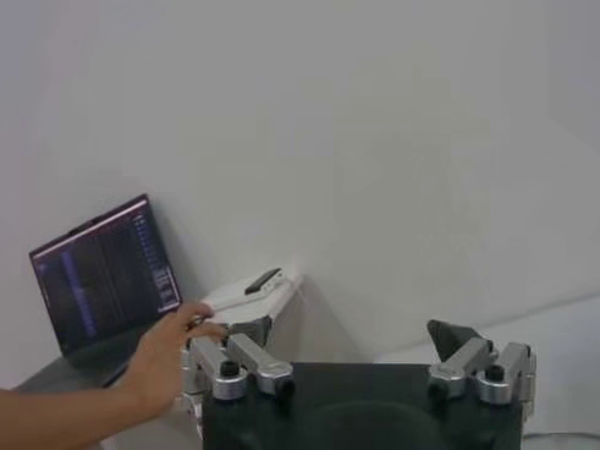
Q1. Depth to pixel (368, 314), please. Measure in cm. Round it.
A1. 72 cm, roughly.

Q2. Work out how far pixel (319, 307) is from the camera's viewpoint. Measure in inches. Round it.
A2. The camera is 30 in from pixel (319, 307).

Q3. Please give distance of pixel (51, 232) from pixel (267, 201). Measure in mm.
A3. Best guess: 504 mm.

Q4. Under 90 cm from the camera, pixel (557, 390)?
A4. Yes

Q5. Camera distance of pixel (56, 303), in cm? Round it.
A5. The depth is 90 cm.

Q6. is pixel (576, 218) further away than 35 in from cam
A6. No

